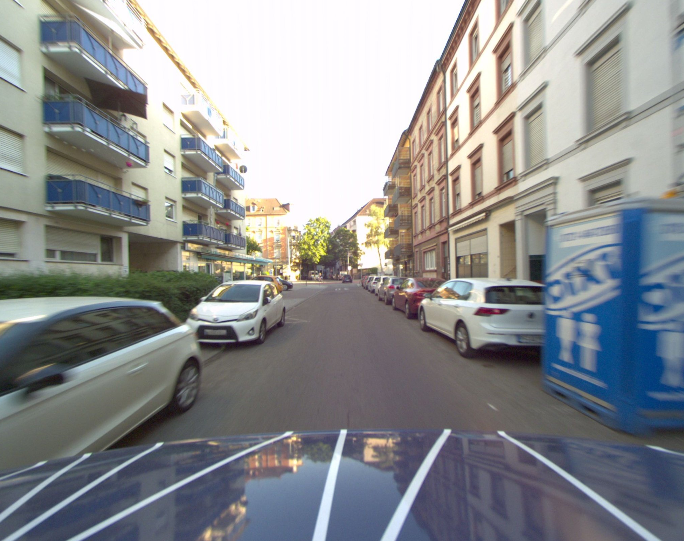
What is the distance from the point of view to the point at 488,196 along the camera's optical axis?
1373 centimetres

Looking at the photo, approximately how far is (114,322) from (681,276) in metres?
5.25

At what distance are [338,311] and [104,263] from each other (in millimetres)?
10824

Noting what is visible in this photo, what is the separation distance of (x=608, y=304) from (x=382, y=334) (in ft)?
19.1

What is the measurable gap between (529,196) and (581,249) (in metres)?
8.40

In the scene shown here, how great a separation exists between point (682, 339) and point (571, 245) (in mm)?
1255

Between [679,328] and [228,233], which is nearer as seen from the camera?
[679,328]

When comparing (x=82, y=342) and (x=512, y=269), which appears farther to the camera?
(x=512, y=269)

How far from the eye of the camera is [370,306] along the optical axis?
603 inches

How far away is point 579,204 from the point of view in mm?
8392

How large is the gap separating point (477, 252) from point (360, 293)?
1178 centimetres

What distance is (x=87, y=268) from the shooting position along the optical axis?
12512 millimetres

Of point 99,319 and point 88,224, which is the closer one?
point 99,319

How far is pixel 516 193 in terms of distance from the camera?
11519 millimetres

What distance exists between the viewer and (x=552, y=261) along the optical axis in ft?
12.3

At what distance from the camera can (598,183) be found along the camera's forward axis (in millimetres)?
7730

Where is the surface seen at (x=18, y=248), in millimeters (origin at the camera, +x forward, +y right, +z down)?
(10157, -10647, -725)

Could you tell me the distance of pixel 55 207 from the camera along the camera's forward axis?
1106cm

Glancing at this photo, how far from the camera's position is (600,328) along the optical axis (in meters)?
3.03

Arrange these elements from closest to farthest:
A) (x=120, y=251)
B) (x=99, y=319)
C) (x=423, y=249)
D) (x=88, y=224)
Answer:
(x=99, y=319)
(x=88, y=224)
(x=120, y=251)
(x=423, y=249)

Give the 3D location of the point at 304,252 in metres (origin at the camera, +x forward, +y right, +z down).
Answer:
(67.38, -8.21, -3.82)

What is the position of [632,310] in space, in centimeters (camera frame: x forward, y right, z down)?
(282, 269, 37)

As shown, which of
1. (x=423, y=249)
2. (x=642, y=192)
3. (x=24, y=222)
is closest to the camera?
(x=642, y=192)
